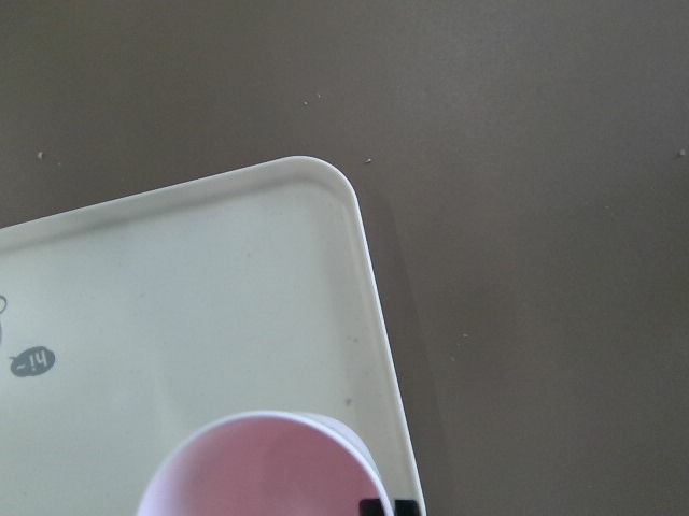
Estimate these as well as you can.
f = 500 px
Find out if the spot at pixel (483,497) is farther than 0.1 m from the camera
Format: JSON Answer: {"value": true}
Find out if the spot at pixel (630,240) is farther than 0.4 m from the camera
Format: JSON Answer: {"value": false}
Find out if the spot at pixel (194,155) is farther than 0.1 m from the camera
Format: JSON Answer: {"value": true}
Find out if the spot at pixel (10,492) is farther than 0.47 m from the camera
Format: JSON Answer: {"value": false}
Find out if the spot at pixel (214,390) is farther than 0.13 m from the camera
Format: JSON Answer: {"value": true}
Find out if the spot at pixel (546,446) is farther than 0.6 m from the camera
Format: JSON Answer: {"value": false}
